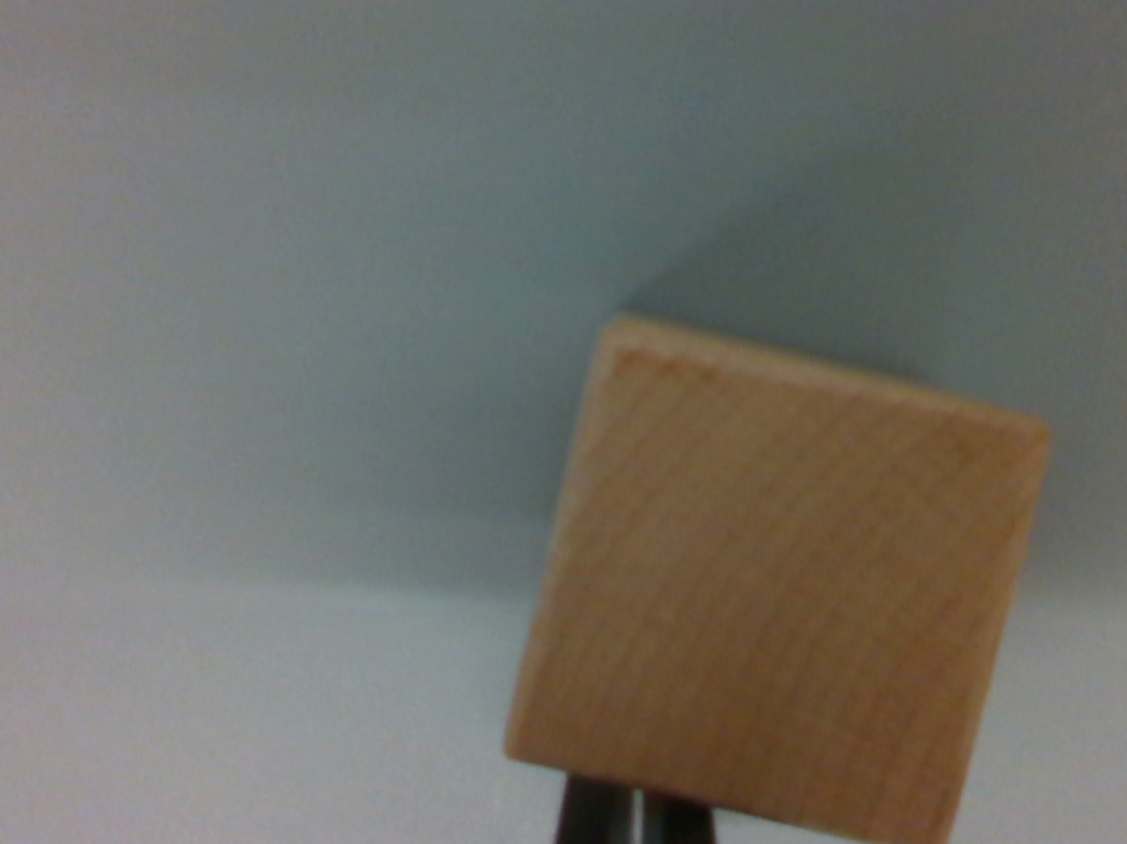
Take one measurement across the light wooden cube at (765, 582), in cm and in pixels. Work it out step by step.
True size ≈ 4.5 cm
Edges: (554, 532), (997, 637)
Size in pixels = √((997 - 554)² + (637 - 532)²) = 455 px
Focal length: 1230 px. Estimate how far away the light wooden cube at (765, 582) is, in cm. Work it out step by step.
Depth = focal length × true size / size in pixels = 1230 × 4.5 / 455 = 12.2 cm
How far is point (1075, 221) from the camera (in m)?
0.15
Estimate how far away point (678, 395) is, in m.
0.12
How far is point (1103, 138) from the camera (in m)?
0.15
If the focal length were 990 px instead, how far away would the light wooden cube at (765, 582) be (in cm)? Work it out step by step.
Depth = focal length × true size / size in pixels = 990 × 4.5 / 455 = 9.8 cm
